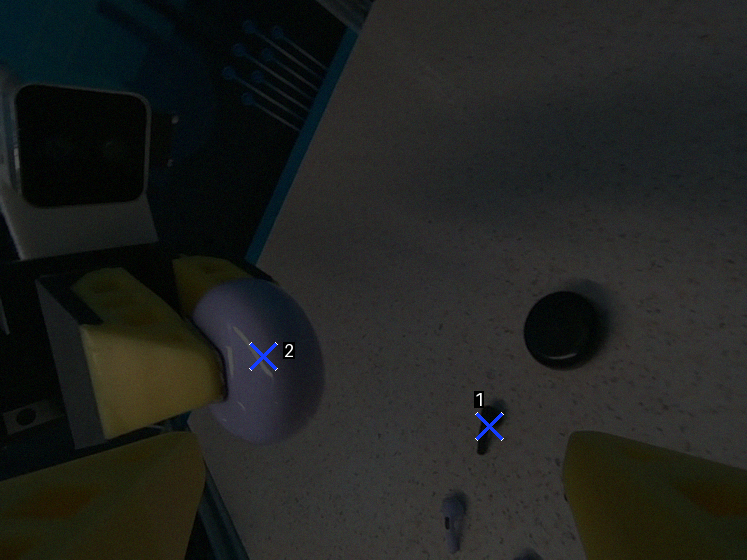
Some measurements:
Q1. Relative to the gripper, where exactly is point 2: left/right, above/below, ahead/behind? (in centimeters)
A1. 3.0 left; 0.3 up; 2.9 forward

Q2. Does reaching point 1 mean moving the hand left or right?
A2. right

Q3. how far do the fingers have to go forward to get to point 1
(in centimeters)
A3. 15.8

